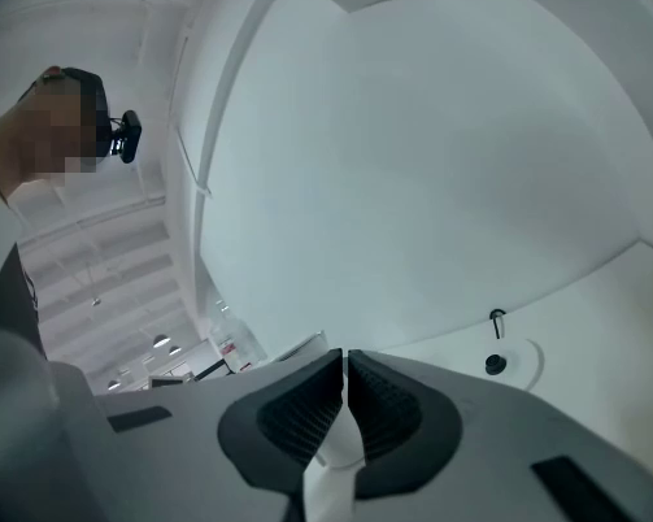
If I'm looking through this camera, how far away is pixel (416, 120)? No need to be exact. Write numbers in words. Three hundred thirty-three millimetres
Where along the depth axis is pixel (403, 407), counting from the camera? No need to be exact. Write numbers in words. Sixty-two millimetres
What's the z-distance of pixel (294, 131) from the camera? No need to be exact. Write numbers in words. Five hundred sixty-one millimetres
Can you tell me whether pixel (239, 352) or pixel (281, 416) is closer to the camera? Pixel (281, 416)
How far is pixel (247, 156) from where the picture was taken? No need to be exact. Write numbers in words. Seven hundred seventy-three millimetres
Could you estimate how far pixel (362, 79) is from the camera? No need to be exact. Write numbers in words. Three hundred sixty-five millimetres
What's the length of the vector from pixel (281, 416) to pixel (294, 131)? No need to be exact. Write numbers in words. Six hundred ninety-one millimetres
